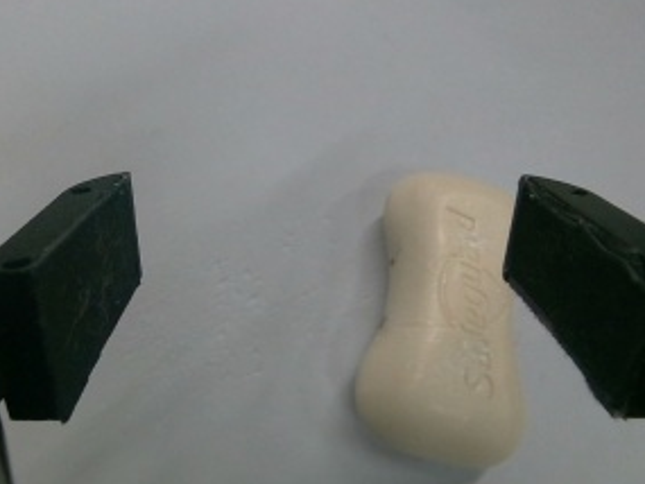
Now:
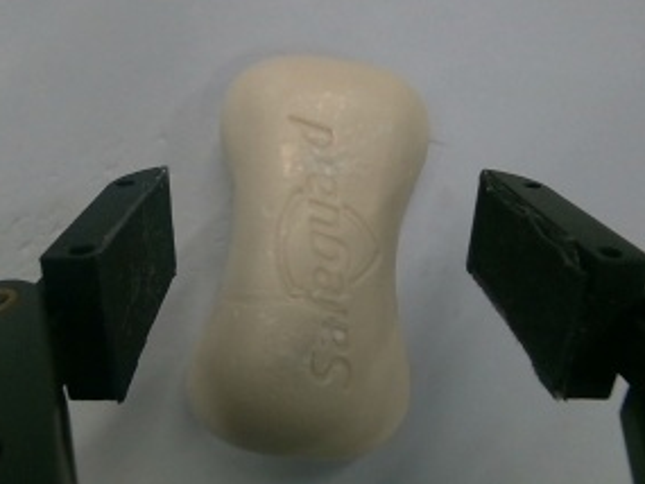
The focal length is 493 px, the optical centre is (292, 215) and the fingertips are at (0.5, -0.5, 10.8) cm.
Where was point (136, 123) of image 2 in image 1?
[310, 206]
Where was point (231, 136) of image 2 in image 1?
[397, 217]
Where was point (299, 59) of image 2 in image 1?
[445, 174]
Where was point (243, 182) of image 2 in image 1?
[409, 247]
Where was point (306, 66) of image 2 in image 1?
[452, 178]
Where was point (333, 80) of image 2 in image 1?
[473, 188]
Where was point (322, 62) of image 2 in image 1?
[461, 177]
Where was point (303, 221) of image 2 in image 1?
[457, 276]
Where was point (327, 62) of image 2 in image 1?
[464, 178]
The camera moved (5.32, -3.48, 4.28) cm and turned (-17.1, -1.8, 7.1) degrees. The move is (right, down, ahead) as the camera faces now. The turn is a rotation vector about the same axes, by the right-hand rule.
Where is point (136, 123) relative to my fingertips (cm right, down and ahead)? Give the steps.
Match in image 1: (310, 206)
Lens distortion: small
Corrected for the turn = (310, 206) rotated by (17.1, 1.8, -7.1) degrees = (316, 50)
Parallax in x = 316 - 136 = 180 px
Pixels from centre = 316 - 292 = 24 px
Depth = (focal length * move right - pixels from centre * move ahead) / parallax = (493 * 5.32 - 24 * 4.28) / 180 = (2622.76 - 102.72) / 180 = 2520.04 / 180 = 14.0 cm
Right of the camera = (x - centre x) * depth / focal length = (136 - 292) * 14.0 / 493 = -4.4 cm
Down from the camera = (y - centre y) * depth / focal length = (123 - 215) * 14.0 / 493 = -2.6 cm
Offset = (right, down, depth) - fingertips = (-4.4, -2.6, 14.0) - (0.5, -0.5, 10.8) = (-4.9, -2.1, 3.2) cm
Is that point where the fingertips would close? no
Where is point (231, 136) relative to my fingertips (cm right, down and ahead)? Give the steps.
Match in image 1: (397, 217)
Lens distortion: small
Corrected for the turn = (397, 217) rotated by (17.1, 1.8, -7.1) degrees = (409, 50)
Parallax in x = 409 - 231 = 178 px
Pixels from centre = 409 - 292 = 117 px
Depth = (focal length * move right - pixels from centre * move ahead) / parallax = (493 * 5.32 - 117 * 4.28) / 178 = (2622.76 - 500.76) / 178 = 2122 / 178 = 11.9 cm
Right of the camera = (x - centre x) * depth / focal length = (231 - 292) * 11.9 / 493 = -1.5 cm
Down from the camera = (y - centre y) * depth / focal length = (136 - 215) * 11.9 / 493 = -1.9 cm
Offset = (right, down, depth) - fingertips = (-1.5, -1.9, 11.9) - (0.5, -0.5, 10.8) = (-2.0, -1.4, 1.1) cm
Is that point where the fingertips would close? no
